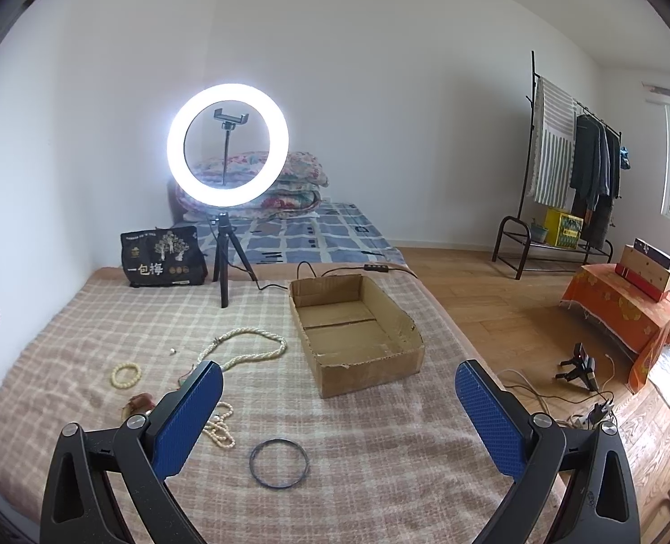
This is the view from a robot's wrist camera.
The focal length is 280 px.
<question>Tell me the distance from the camera to the surface at [324, 72].
a. 2.75 m
b. 1.41 m</question>
<answer>b. 1.41 m</answer>
<question>Distance from camera to the surface at [170, 233] minus distance to the surface at [334, 414]: what is it?
a. 0.25 m
b. 1.90 m
c. 0.50 m
d. 0.97 m</question>
<answer>a. 0.25 m</answer>
<question>Distance from the surface at [390, 194] to the surface at [170, 233]?
a. 1.51 m
b. 2.66 m</question>
<answer>a. 1.51 m</answer>
<question>Which of these is closer to the viewer: the surface at [571, 260] or the surface at [241, 218]?
a. the surface at [571, 260]
b. the surface at [241, 218]</question>
<answer>b. the surface at [241, 218]</answer>
<question>Along the viewing direction, how far away is the surface at [390, 194]?
a. 2.70 m
b. 1.81 m</question>
<answer>b. 1.81 m</answer>
<question>What distance separates the surface at [412, 249] from the camera?
a. 1.95 m
b. 3.35 m
c. 5.78 m</question>
<answer>a. 1.95 m</answer>
